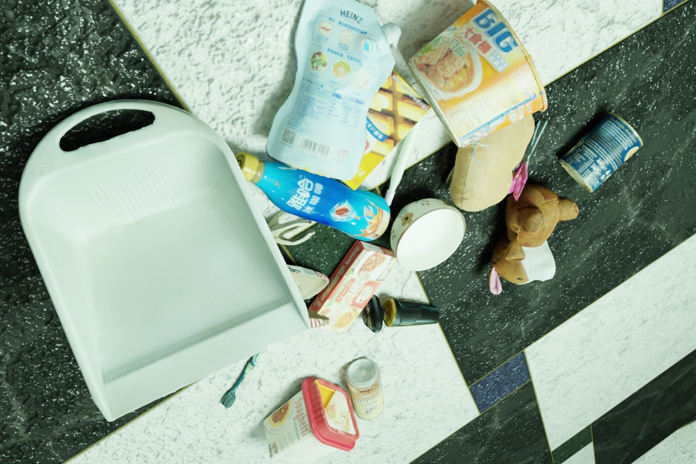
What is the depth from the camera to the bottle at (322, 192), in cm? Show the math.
Edge pixels: (241, 170), (389, 220)
Physical span parallel to the image plane ~ 19.2 cm
Apparent span = sqrt((389 - 241)**2 + (220 - 170)**2) = 156 px
Focal length ~ 610 px
Depth = focal length * physical span / apparent span = 610 * 19.2 / 156 = 75.1 cm
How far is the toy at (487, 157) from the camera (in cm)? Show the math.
Edge pixels: (530, 115), (458, 208)
Physical span parallel to the image plane ~ 16.2 cm
Apparent span = sqrt((530 - 458)**2 + (208 - 115)**2) = 118 px
Depth = focal length * physical span / apparent span = 610 * 16.2 / 118 = 83.7 cm
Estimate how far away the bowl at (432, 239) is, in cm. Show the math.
Edge pixels: (390, 234), (465, 234)
Physical span parallel to the image plane ~ 10.9 cm
Apparent span = 465 - 390 = 75 px
Depth = focal length * physical span / apparent span = 610 * 10.9 / 75 = 88.7 cm
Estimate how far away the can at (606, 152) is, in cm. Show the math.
Edge pixels: (573, 178), (630, 125)
Physical span parallel to the image plane ~ 12.5 cm
Apparent span = sqrt((630 - 573)**2 + (178 - 125)**2) = 78 px
Depth = focal length * physical span / apparent span = 610 * 12.5 / 78 = 97.8 cm
